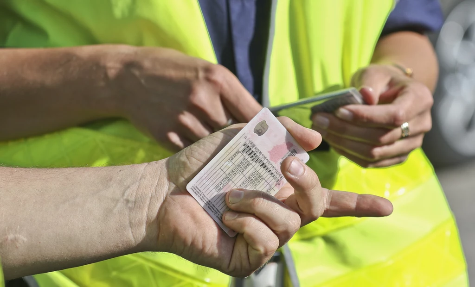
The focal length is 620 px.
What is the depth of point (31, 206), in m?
0.427
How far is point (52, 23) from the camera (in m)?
0.534
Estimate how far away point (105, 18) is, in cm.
52.1
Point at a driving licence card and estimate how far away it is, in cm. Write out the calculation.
Pixel: (246, 165)
Edge pixels: (200, 204), (285, 130)
Size in the image = √((285 − 200)² + (204 − 130)²) = 113 px
Real size ≈ 8.5 cm
Depth = focal length × real size / size in the image = 620 × 8.5 / 113 = 46.6 cm
